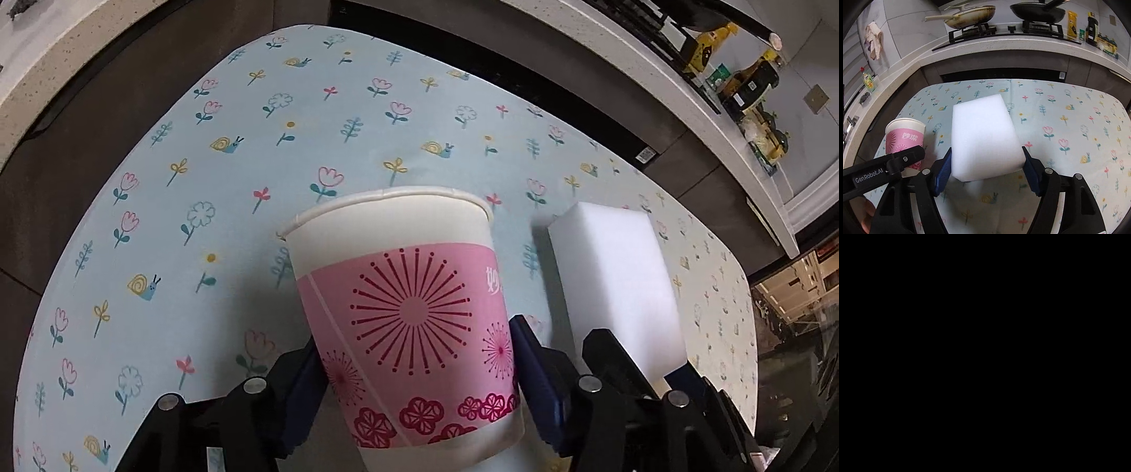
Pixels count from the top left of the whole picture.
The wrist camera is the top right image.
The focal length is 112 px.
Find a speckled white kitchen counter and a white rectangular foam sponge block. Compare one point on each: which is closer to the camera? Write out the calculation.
Speckled white kitchen counter: pixel (1005, 43), depth ≈ 31.6 cm
White rectangular foam sponge block: pixel (984, 136), depth ≈ 10.8 cm
Comparison: 10.8 < 31.6
Answer: white rectangular foam sponge block
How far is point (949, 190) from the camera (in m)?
0.116
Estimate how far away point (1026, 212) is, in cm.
8.4
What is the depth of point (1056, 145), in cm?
12.7
